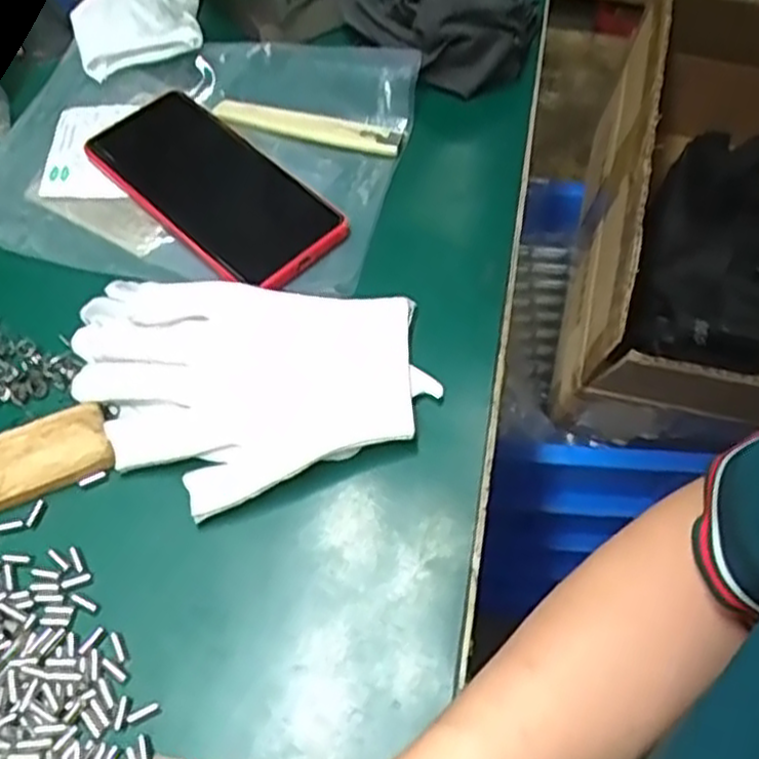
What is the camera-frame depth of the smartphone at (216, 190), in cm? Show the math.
Edge pixels: (118, 120), (308, 268)
True span across the line of sight: about 14.5 cm
Span in pixels = sqrt((308 - 118)^2 + (268 - 120)^2) = 241 px
Focal length: about 770 px
Distance = focal length * true span / span in pixels = 770 * 14.5 / 241 = 46.3 cm
